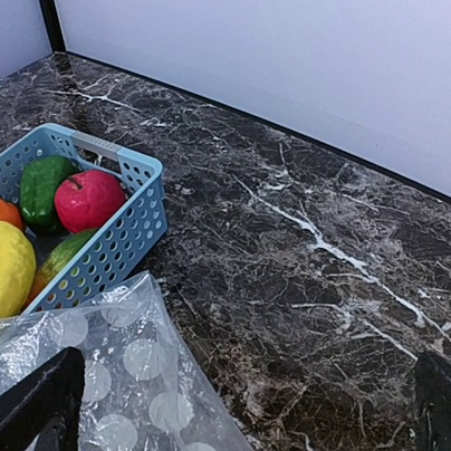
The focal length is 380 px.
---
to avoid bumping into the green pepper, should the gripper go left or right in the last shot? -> Right.
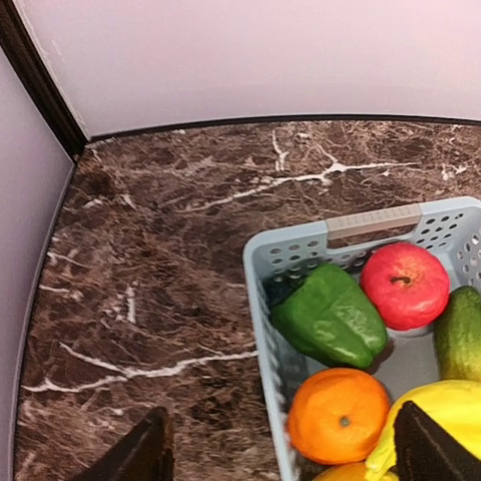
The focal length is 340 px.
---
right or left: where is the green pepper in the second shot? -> Right.
